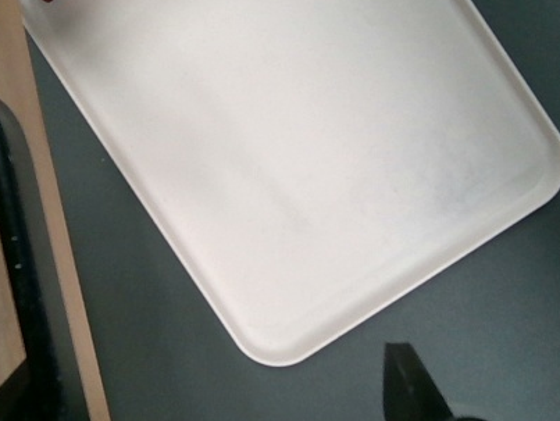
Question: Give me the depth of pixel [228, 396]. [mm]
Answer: Roughly 406 mm from the viewpoint.

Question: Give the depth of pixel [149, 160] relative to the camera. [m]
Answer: About 0.384 m from the camera.

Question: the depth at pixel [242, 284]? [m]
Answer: It's roughly 0.394 m from the lens.

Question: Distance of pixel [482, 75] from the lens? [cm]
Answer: 37.6 cm or so.

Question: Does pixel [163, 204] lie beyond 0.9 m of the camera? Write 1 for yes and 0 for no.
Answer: 0

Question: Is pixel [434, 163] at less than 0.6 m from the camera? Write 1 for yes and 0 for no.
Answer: 1

